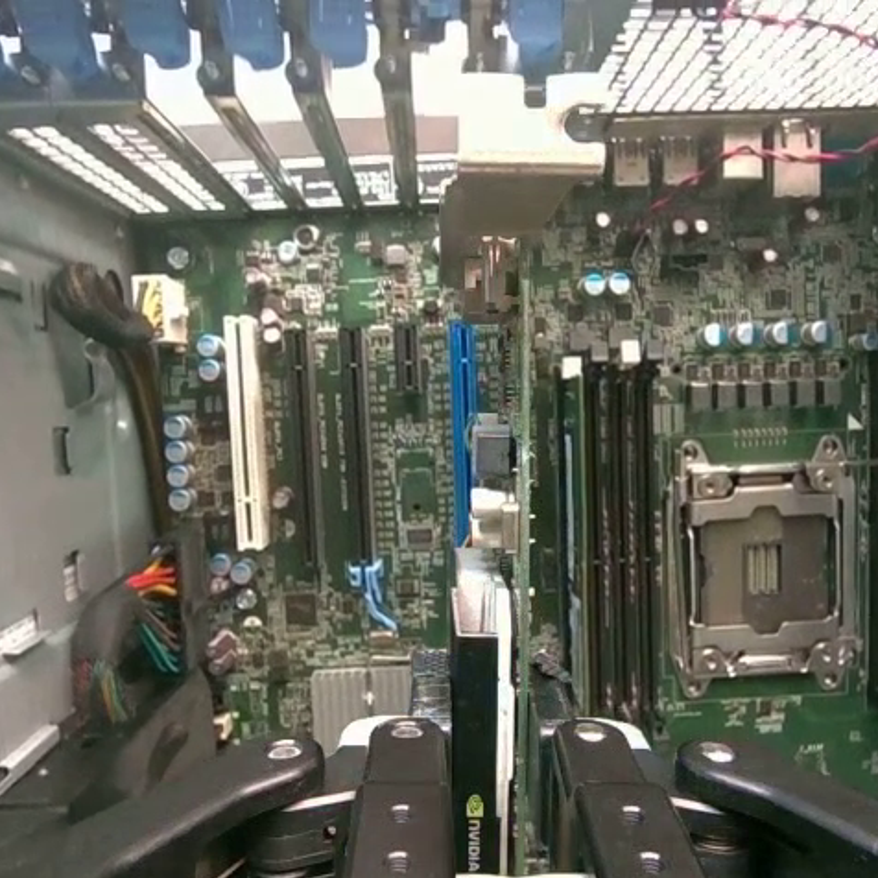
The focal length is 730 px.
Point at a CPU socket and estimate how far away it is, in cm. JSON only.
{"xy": [762, 604], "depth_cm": 28.5}
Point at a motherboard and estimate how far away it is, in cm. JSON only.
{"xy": [725, 386], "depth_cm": 27.4}
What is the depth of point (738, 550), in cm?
28.3
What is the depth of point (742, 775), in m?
0.09
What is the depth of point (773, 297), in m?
0.28
